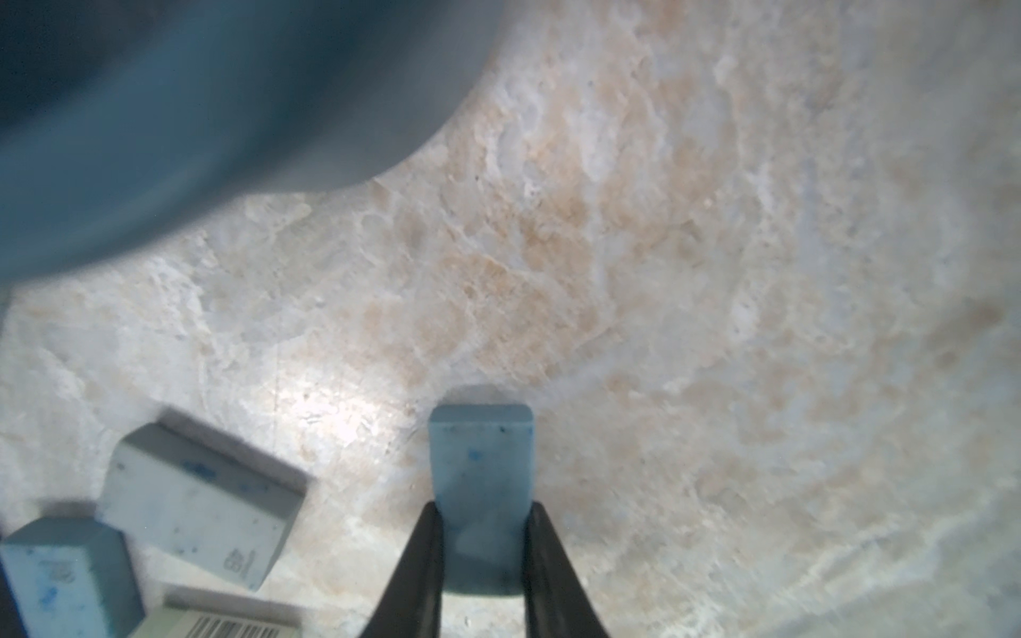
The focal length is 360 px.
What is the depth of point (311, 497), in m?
0.100
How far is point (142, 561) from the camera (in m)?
0.105
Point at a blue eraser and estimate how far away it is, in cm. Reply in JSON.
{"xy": [65, 559], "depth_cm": 9.4}
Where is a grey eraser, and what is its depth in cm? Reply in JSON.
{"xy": [193, 503], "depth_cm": 8.9}
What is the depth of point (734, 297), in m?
0.085
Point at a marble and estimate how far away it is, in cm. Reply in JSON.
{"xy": [696, 240], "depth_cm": 8.3}
